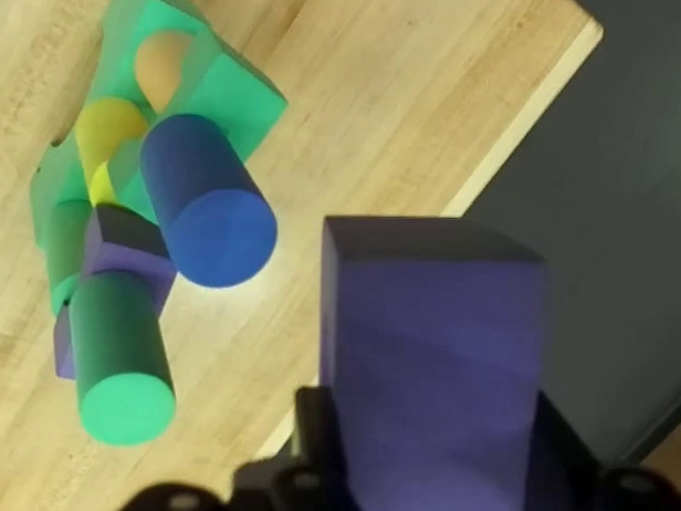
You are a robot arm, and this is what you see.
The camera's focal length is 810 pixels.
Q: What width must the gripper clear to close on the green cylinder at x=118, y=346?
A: 3.4 centimeters
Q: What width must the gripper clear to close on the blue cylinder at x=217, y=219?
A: 3.5 centimeters
